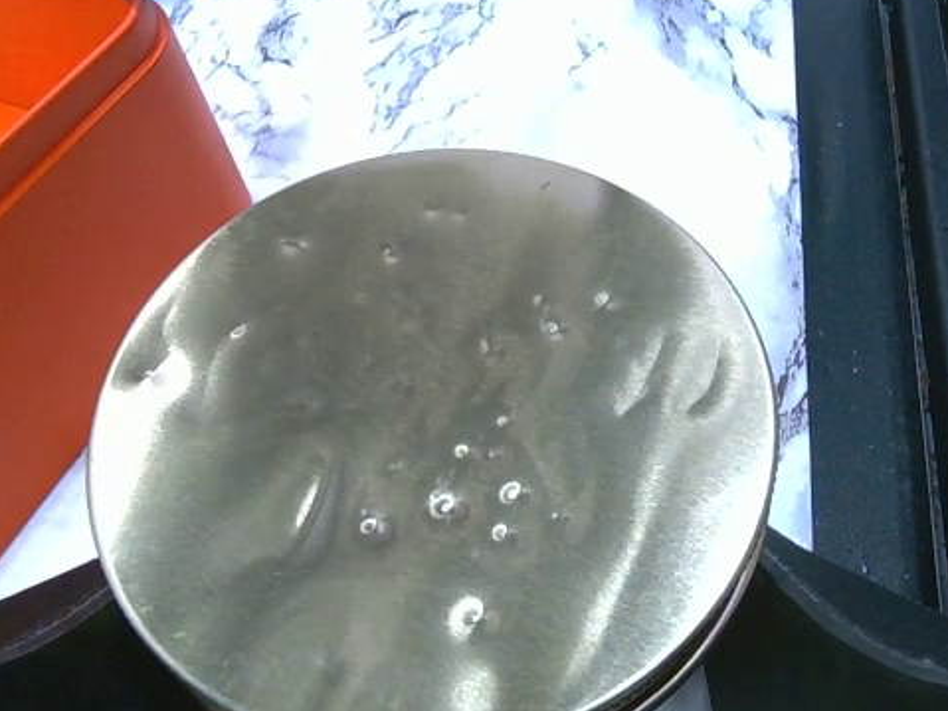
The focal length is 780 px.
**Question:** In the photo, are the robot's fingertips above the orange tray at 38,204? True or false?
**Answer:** false

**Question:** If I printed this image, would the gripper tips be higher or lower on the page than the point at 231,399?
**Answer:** lower

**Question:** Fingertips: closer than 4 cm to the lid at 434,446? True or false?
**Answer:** false

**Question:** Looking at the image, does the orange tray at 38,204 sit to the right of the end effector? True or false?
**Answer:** false

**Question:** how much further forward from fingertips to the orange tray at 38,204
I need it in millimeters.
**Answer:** roughly 37 mm

